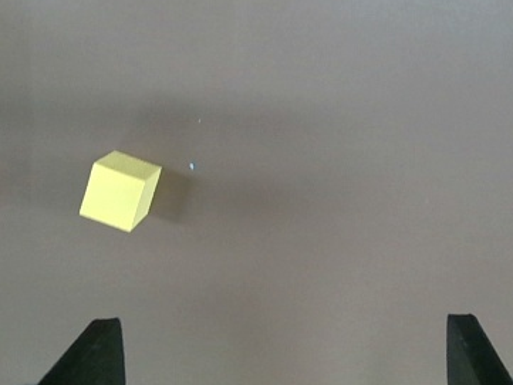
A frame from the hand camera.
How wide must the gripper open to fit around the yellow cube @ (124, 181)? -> 7 centimeters.
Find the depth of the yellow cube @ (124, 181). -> 59 centimeters.
